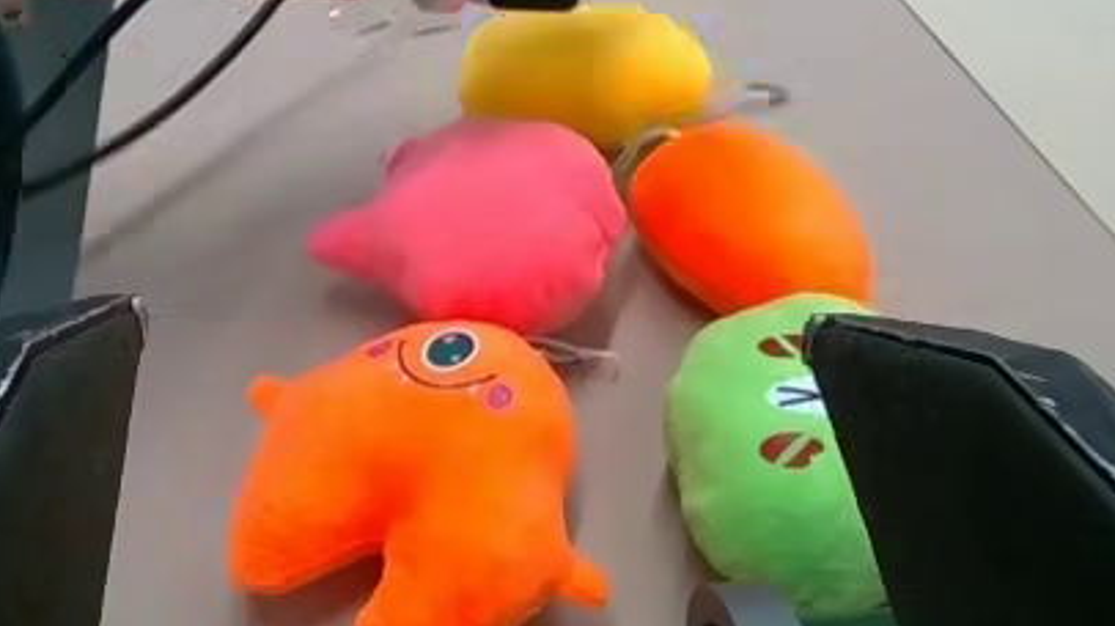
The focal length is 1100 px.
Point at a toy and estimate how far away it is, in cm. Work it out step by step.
Location: (421, 448)
Endpoints: (231, 573), (572, 451)
Size in the image = √((572 − 231)² + (573 − 451)²) = 362 px
Physical size ≈ 9.3 cm
Distance from the camera = focal length × physical size ÷ size in the image = 1100 × 9.3 ÷ 362 = 28.3 cm
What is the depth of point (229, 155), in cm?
43.5
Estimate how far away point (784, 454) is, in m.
0.266
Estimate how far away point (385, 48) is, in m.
0.495
